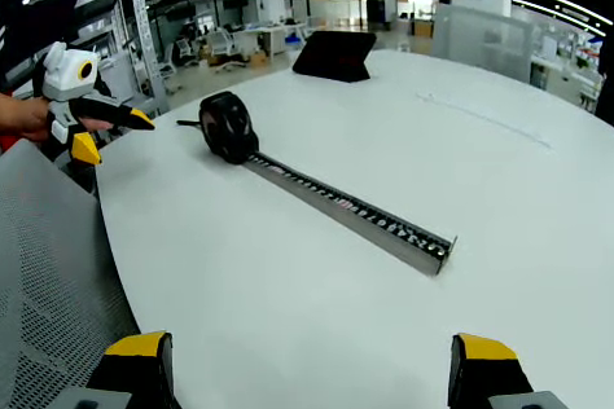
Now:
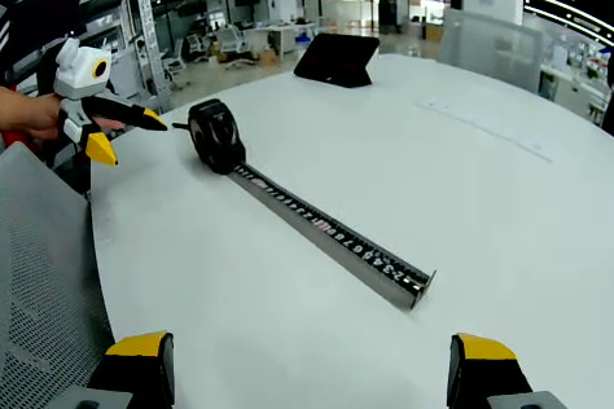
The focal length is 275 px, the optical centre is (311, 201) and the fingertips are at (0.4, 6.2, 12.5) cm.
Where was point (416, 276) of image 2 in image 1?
[438, 243]
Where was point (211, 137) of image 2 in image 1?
[226, 128]
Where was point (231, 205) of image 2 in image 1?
[247, 193]
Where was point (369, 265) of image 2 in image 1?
[393, 236]
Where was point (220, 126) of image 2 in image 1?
[235, 116]
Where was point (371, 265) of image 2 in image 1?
[394, 236]
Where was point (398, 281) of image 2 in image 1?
[422, 248]
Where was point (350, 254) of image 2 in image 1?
[373, 227]
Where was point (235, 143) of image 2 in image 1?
[248, 133]
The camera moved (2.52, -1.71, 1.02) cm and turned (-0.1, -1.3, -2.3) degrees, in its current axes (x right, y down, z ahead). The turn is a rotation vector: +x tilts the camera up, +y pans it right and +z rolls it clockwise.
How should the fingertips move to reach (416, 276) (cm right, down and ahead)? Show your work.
Same point in image 1: (438, 243)
Lens distortion: too large to triangulate
Depth ≈ 18.0 cm
Right of the camera ≈ 7.4 cm
Down from the camera ≈ 5.4 cm
From the fingertips = (right, down, depth) − fingertips = (7.4, 5.4, 18.0) − (0.4, 6.2, 12.5) = (7.0, -0.8, 5.5) cm
If I closed now, would that point be between the fingertips? no
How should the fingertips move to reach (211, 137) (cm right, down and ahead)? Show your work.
Same point in image 1: (226, 128)
Lens distortion: small
With the camera's turn undone = (226, 128) rotated by (0.1, 1.3, 2.3) degrees = (236, 125)
Disparity in x = 236 − 211 = 25 px
Pixels from centre = 236 − 311 = -75 px
Depth = (focal length × move right − pixels from centre × move ahead) ÷ disparity = (275 × 2.52 − (-75) × 1.02) ÷ 25 = (693 − (-76.5)) ÷ 25 = 769.5 ÷ 25 = 30.8 cm
Right of the camera ≈ -12.0 cm
Down from the camera ≈ -7.6 cm
From the fingertips = (right, down, depth) − fingertips = (-12.0, -7.6, 30.8) − (0.4, 6.2, 12.5) = (-12.4, -13.8, 18.3) cm
If I closed now, would that point be between the fingertips? no
